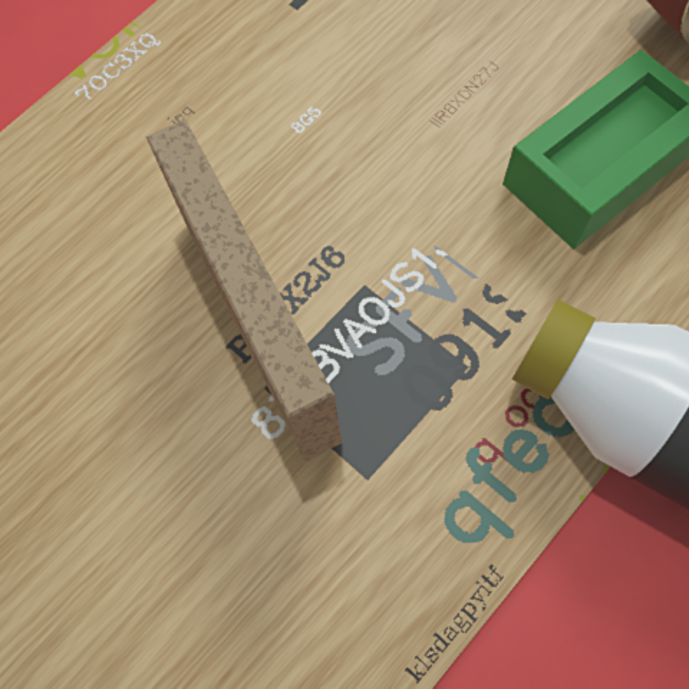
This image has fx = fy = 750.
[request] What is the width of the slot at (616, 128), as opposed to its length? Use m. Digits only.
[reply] 0.02
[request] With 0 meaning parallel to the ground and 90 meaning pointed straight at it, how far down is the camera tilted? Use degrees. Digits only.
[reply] 69
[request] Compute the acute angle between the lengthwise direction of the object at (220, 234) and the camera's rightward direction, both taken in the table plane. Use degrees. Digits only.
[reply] 62
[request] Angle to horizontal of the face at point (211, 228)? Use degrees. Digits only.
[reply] 0
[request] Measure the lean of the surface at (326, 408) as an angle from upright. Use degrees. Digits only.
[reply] 0
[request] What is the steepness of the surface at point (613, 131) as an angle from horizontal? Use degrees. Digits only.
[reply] 0
